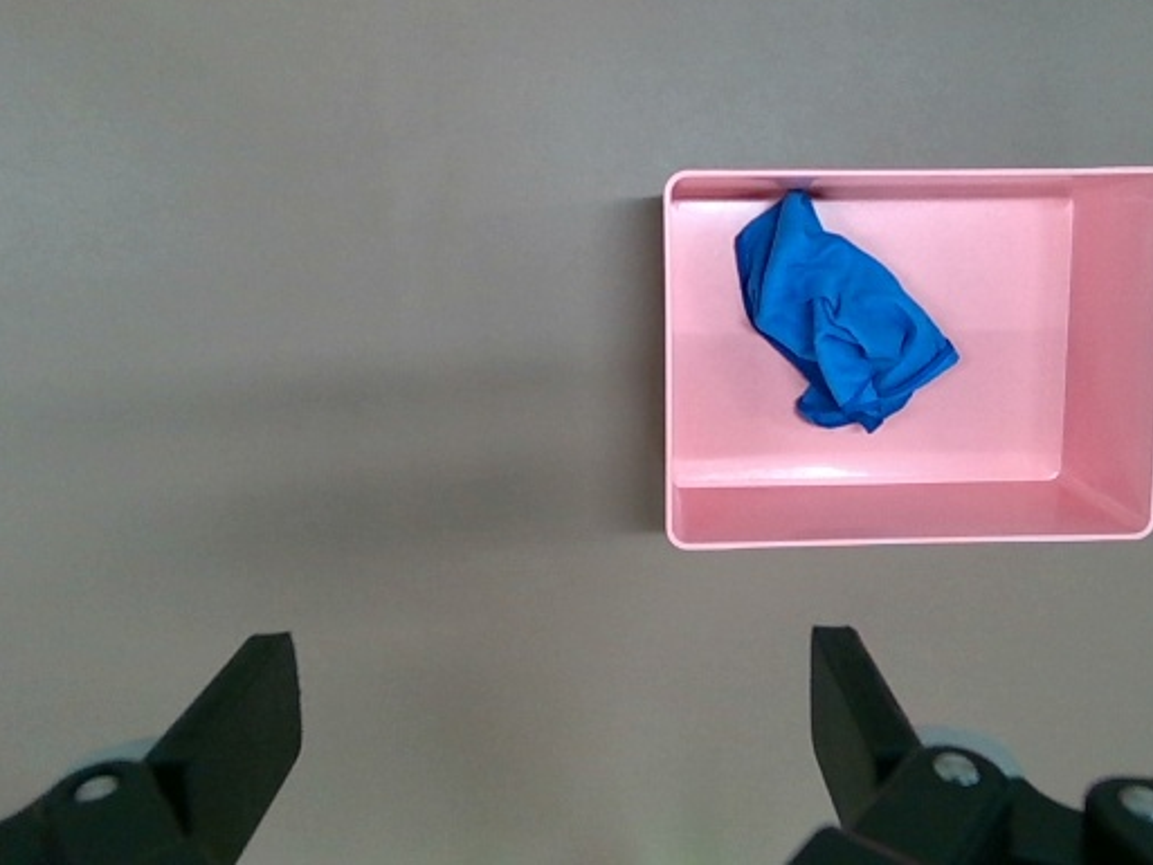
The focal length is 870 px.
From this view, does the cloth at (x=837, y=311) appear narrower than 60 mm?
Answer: No
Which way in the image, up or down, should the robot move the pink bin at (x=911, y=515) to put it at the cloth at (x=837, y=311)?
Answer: Up
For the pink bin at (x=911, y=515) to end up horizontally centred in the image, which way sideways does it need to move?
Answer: Left
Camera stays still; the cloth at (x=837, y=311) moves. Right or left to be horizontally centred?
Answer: Left
